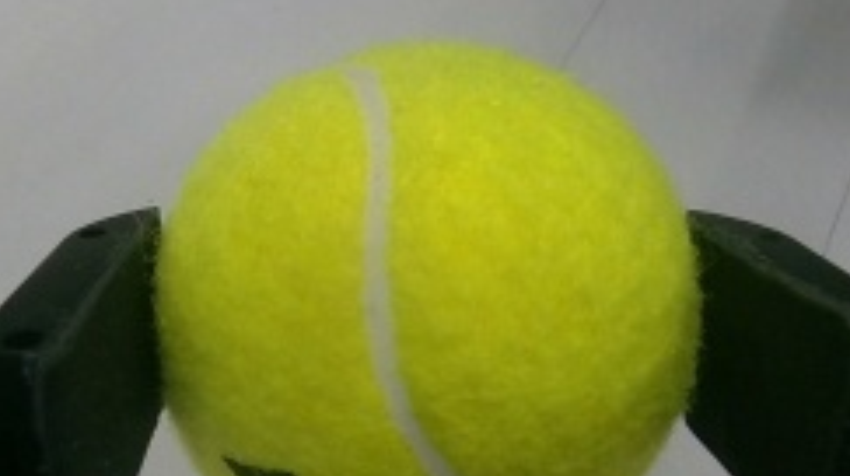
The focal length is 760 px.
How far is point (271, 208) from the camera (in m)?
0.086
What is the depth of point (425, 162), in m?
0.083
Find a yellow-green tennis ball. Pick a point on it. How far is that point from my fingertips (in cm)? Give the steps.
Where the fingertips would meet: at (404, 296), depth ≈ 10.8 cm
Yellow-green tennis ball: at (428, 299), depth ≈ 8.0 cm
Forward = object depth - fingertip depth = 8.0 - 10.8 = -2.8 cm
Right of the fingertips ≈ 0.1 cm
Down from the fingertips ≈ 0.1 cm
Straight-line distance = sqrt(forward^2 + right^2 + down^2) = sqrt((-2.8)^2 + 0.1^2 + 0.1^2) = 2.8 cm
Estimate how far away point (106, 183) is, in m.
0.198
